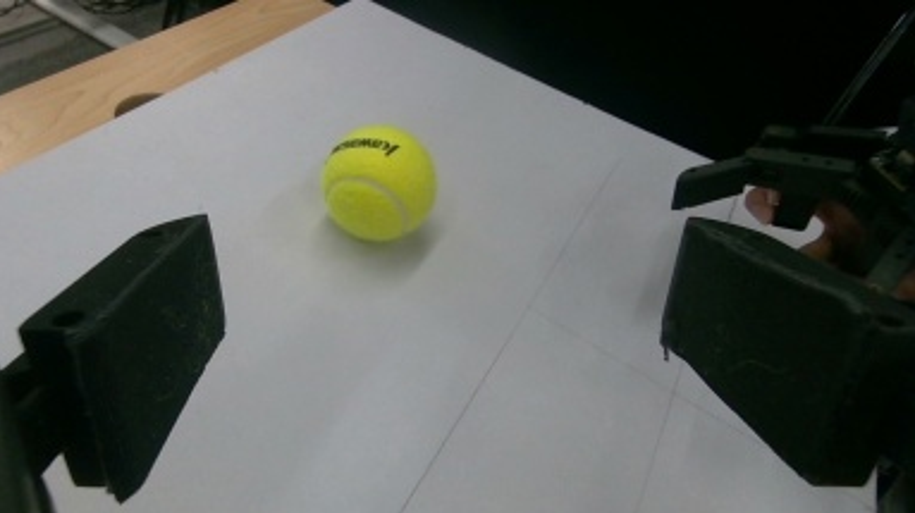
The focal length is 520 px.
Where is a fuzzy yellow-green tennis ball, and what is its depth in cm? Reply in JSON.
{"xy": [378, 170], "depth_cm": 27.2}
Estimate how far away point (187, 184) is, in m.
0.32
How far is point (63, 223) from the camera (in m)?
0.29
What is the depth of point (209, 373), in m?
0.25
